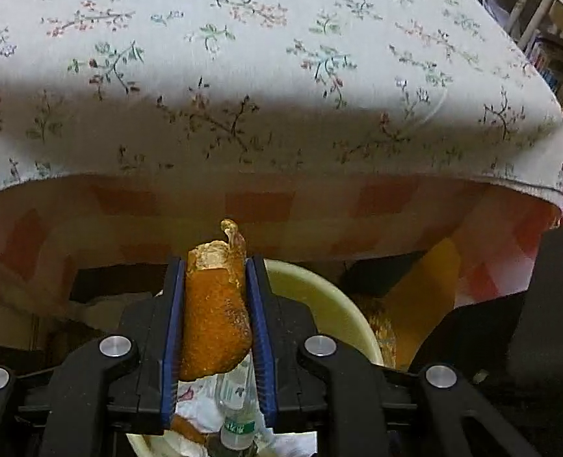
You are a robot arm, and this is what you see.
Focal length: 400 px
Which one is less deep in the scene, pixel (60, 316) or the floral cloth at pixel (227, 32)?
the floral cloth at pixel (227, 32)
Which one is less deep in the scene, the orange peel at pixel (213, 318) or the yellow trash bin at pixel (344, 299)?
the orange peel
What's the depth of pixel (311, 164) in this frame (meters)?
about 0.274 meters
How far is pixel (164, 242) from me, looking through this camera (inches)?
about 15.6 inches
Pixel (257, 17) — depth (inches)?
about 9.7 inches
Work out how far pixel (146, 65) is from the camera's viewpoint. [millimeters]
about 197 millimeters
